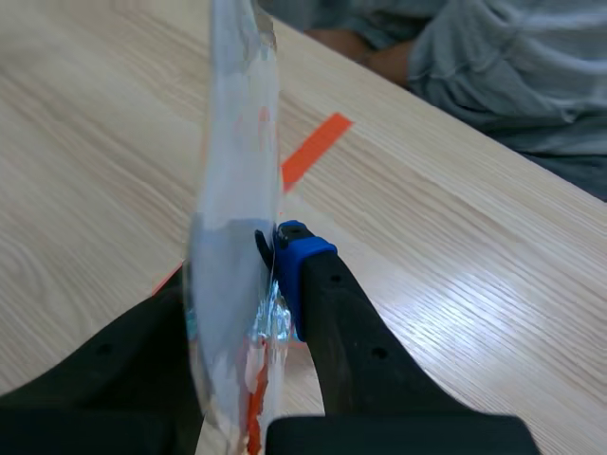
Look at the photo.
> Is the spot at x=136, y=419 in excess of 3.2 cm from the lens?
yep
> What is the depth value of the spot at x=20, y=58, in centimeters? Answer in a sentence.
The camera is separated from the spot at x=20, y=58 by 33.6 cm.
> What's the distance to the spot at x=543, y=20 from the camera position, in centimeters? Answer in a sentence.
The spot at x=543, y=20 sits 38.3 cm from the camera.
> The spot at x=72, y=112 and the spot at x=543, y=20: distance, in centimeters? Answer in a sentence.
The spot at x=72, y=112 and the spot at x=543, y=20 sit about 46.9 cm from each other.
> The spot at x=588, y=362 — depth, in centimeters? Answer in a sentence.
Along the camera's viewing axis, the spot at x=588, y=362 is 24.2 cm out.
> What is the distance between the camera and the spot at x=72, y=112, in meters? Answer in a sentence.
From the viewpoint of this photo, the spot at x=72, y=112 is 0.312 m away.
